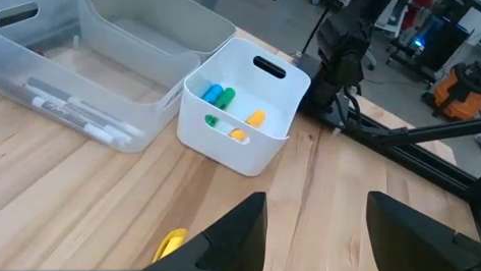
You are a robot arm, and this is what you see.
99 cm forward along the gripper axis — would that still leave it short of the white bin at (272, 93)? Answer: No.
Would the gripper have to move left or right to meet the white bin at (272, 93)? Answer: left
